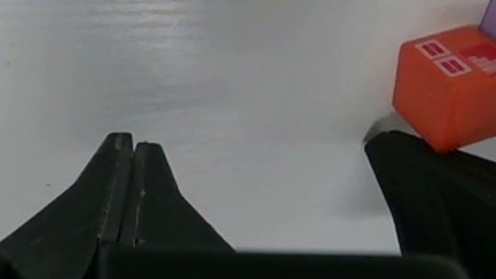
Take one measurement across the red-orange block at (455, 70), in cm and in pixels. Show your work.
Real span ~ 4.0 cm
Edges: (444, 31), (476, 142)
Span in pixels = sqrt((476 - 444)**2 + (142 - 31)**2) = 116 px
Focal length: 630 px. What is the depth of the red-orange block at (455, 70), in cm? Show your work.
Distance = focal length * real span / span in pixels = 630 * 4.0 / 116 = 21.7 cm
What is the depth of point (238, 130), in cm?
22.5
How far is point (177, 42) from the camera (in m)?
0.20
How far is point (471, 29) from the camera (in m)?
0.23
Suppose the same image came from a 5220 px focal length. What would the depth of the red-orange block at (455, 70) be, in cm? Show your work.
Distance = focal length * real span / span in pixels = 5220 * 4.0 / 116 = 180.0 cm
